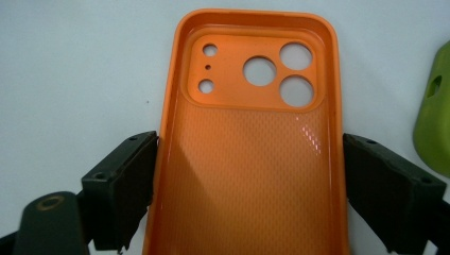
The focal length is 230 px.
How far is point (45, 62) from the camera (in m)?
0.12
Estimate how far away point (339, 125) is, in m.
0.09
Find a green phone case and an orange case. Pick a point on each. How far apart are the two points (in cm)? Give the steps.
Green phone case: at (432, 130), depth ≈ 9.8 cm
Orange case: at (248, 199), depth ≈ 8.7 cm
Difference across the image ≈ 8.4 cm
Depth difference = 9.8 - 8.7 = 1.1 cm
Straight-line distance = √(difference across the image² + depth difference²) = √(8.4² + 1.1²) = 8.5 cm
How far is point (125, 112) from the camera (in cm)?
11.4
